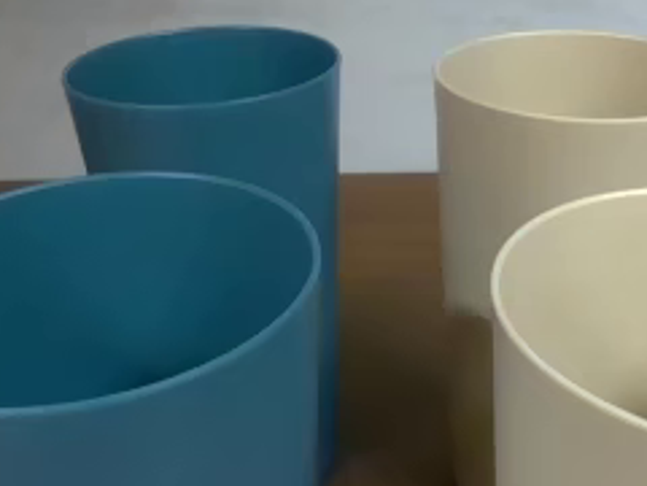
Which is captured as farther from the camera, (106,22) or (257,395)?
(106,22)

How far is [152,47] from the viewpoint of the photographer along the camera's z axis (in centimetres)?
32.5

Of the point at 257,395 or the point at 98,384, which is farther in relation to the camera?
the point at 98,384

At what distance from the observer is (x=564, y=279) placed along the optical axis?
0.19 meters

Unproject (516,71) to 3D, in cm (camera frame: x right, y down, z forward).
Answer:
(6.9, -6.0, 30.9)

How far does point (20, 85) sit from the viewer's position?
62.5 centimetres

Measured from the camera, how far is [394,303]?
476 mm

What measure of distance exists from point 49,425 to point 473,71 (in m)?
0.21

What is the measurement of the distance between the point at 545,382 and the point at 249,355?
4.8cm

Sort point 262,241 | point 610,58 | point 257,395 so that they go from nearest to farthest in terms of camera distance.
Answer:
point 257,395
point 262,241
point 610,58

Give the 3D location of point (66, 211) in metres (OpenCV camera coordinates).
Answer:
(-0.059, -0.007, 0.208)

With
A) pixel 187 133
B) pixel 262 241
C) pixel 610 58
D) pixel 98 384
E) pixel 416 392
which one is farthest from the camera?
pixel 416 392

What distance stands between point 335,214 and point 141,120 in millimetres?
77

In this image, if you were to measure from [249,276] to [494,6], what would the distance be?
418 millimetres

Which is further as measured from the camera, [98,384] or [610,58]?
[610,58]

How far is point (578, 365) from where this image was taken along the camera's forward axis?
0.20m

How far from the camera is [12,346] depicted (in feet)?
0.68

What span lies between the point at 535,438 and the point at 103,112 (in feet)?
0.57

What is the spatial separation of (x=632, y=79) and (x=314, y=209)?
0.397 ft

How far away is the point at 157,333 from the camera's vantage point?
0.22 metres

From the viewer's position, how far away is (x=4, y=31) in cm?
60.8

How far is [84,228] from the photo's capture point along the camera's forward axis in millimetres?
210

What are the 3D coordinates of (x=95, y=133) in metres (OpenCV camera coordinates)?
(-0.068, -0.032, 0.271)
